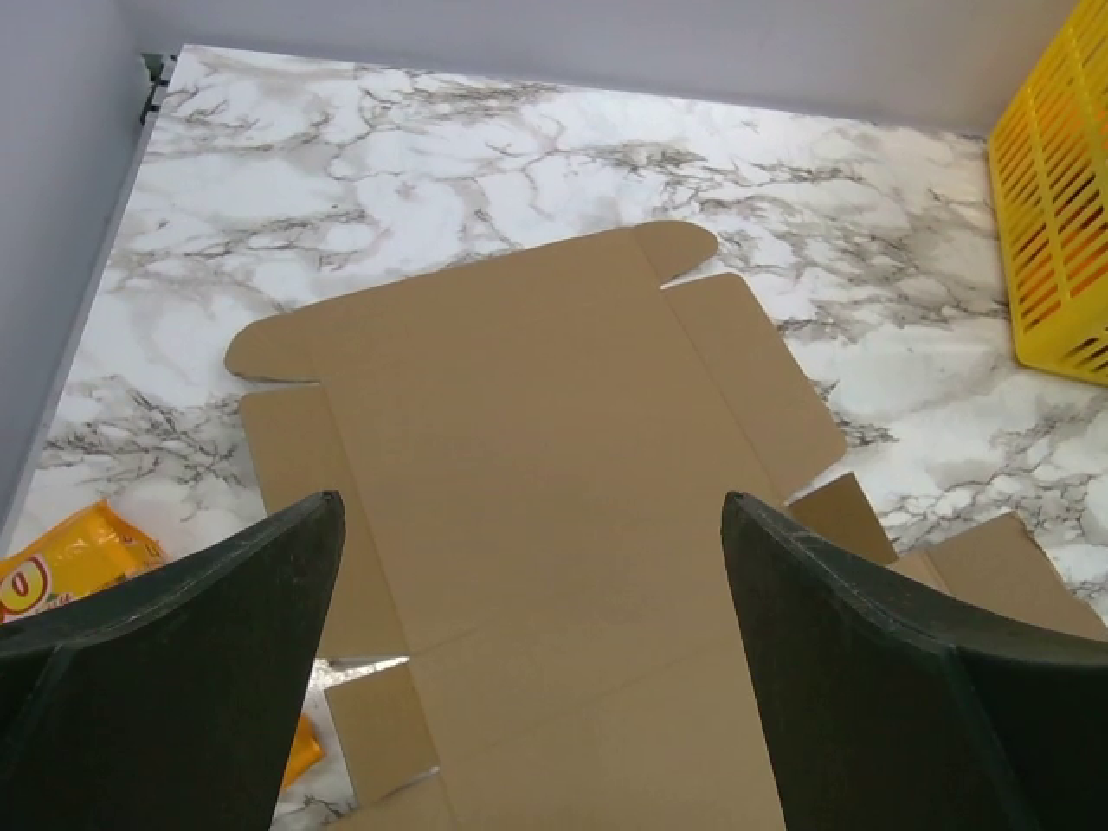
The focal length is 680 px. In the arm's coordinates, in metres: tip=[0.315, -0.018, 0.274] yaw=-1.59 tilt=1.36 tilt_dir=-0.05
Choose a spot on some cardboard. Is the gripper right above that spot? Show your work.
Cardboard: pixel (532, 423)
Going straight down, the gripper lands at: (481, 673)
Error right in the image: about 0.025 m
Error up in the image: about 0.156 m
Image right, in the arm's axes = (cos(yaw), sin(yaw)) = (cos(-1.59), sin(-1.59)) = (-0.019, -1.000)
Image up, in the arm's axes = (-sin(yaw), cos(yaw)) = (1.000, -0.019)
Move = error right * image right + error up * image up = 0.025 * (-0.019, -1.000) + 0.156 * (1.000, -0.019) = (0.156, -0.028) m
New position = tip + move = (0.315, -0.018) + (0.156, -0.028) = (0.471, -0.046) m
Length of the move = sqrt(0.156^2 + (-0.028)^2) = 0.158 m
Lined up (within 0.02 m)? 0.158 >= 0.02, so no
